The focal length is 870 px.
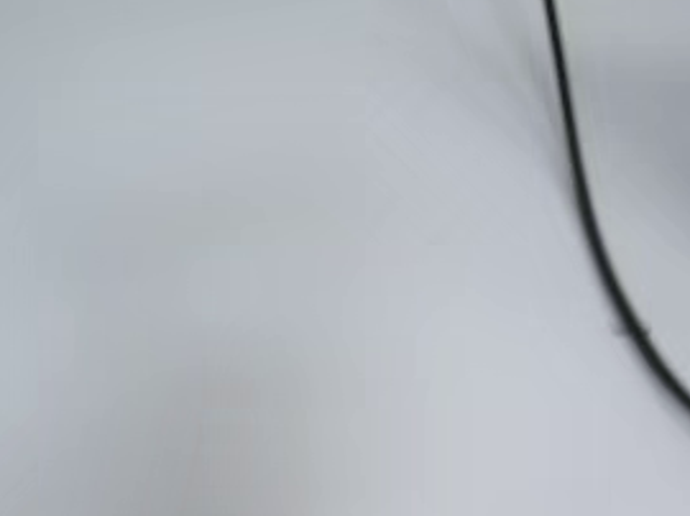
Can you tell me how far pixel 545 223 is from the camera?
0.372 meters

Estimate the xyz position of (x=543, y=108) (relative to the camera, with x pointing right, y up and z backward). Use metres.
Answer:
(0.095, 0.071, -0.425)

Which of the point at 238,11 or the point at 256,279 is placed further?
the point at 238,11

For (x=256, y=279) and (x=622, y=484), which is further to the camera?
(x=256, y=279)

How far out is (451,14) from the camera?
0.467 m

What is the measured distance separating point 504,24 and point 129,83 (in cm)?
19.7

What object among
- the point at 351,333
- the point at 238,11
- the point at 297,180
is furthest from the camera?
the point at 238,11

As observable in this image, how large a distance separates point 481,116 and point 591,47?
0.321 feet

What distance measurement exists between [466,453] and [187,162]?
16.5 centimetres

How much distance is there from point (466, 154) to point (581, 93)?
87 mm

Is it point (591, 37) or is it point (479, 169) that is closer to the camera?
point (479, 169)

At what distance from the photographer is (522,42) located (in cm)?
46.1

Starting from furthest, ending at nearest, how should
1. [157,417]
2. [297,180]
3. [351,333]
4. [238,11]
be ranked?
[238,11], [297,180], [351,333], [157,417]

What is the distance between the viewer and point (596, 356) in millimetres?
324

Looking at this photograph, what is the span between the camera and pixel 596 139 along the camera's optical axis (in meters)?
0.419

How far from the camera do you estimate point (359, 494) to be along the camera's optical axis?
0.886 ft

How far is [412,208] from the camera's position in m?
0.365

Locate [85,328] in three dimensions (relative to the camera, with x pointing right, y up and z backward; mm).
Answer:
(-87, -24, -300)

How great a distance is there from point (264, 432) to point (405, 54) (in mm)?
226

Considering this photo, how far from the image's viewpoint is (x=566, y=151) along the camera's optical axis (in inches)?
16.00

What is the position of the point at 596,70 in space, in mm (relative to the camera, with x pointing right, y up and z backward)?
(129, 95, -459)

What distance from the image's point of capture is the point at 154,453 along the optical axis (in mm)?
271

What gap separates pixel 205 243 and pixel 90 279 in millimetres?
44
